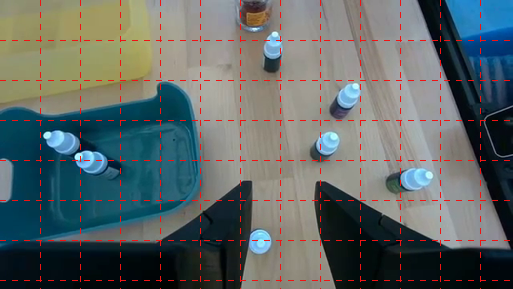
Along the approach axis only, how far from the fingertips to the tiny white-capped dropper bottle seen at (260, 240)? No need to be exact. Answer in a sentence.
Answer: Along the gripper's pointing direction, the tiny white-capped dropper bottle seen at (260, 240) lies ahead of the fingertips by 6 cm.
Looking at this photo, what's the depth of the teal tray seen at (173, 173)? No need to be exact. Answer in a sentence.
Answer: From where the picture was taken, the teal tray seen at (173, 173) is about 24 cm away.
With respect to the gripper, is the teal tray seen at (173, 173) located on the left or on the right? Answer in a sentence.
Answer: For alignment with the teal tray seen at (173, 173), the direction of travel is left.
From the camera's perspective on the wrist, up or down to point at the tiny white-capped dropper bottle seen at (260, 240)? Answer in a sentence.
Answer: Judging by the wrist camera, the tool tip reaches alignment with the tiny white-capped dropper bottle seen at (260, 240) by moving down.
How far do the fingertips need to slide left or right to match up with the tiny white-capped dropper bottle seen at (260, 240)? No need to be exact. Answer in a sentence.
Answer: The left/right gap between the gripper fingers and the tiny white-capped dropper bottle seen at (260, 240) measures 1 cm left.
